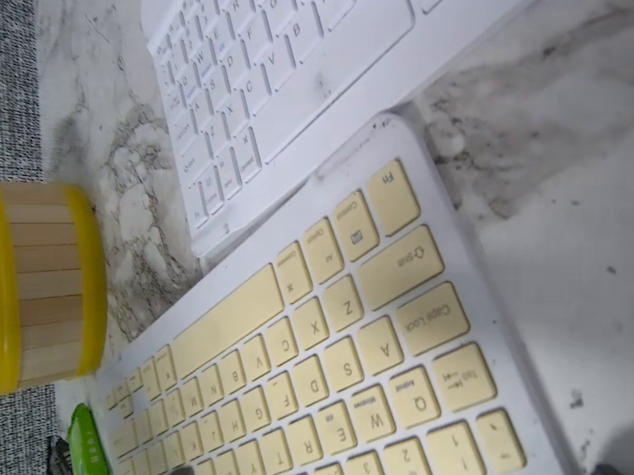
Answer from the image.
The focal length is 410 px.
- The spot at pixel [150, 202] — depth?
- 0.256m
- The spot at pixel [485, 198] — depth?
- 0.094m
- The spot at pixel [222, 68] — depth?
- 0.183m
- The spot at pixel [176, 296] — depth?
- 0.232m
